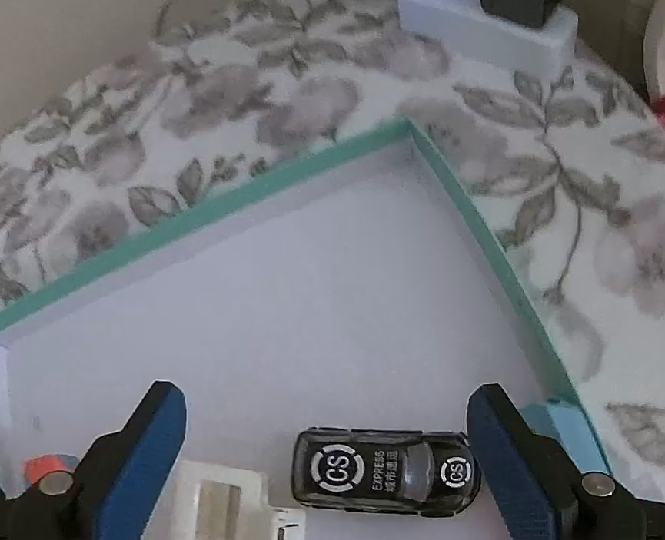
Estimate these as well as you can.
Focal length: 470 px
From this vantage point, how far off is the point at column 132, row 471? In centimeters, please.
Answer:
7.9 centimeters.
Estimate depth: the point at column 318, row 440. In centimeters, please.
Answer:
16.9 centimeters.
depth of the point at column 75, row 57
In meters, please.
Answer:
0.387 meters.
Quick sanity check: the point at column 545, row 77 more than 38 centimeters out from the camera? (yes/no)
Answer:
No.
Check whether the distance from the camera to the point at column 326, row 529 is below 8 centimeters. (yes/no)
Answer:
No.
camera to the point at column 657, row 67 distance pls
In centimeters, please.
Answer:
22.7 centimeters.
